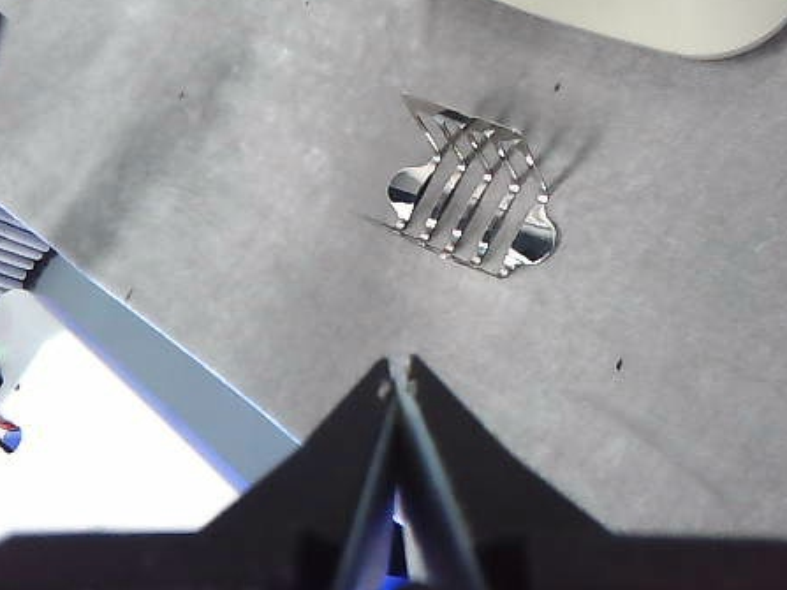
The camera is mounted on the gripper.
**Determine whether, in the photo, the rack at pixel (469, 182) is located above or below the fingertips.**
Above

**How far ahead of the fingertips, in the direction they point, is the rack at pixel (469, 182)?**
Around 0.343 m

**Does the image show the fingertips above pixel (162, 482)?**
Yes

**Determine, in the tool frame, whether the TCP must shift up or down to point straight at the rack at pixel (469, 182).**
Down

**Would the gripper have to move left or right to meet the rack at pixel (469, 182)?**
Right

